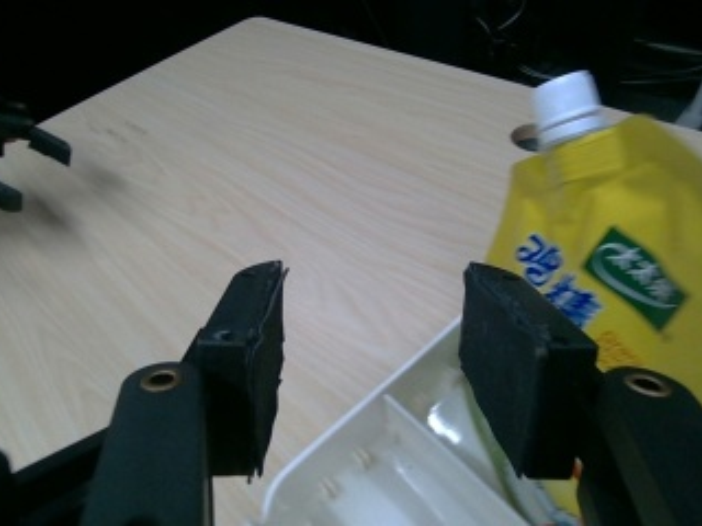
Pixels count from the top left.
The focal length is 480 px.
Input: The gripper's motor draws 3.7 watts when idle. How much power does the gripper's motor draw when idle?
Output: It draws 3.7 watts when idle.
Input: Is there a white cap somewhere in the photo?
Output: Yes, there is a white cap in the photo.
Input: What distance separates the tray located at (378, 461) from the pouch located at (652, 286)? In cm, please. Roughly is fine.
Output: 18 centimeters
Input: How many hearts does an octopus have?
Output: An octopus has three hearts.
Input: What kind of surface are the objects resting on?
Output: They are on a light wood-grain tabletop.
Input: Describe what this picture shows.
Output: Two black gripper fingers reach over a white plastic container beside a yellow pouch with a white cap and Chinese writing, on a light wood-grain table.
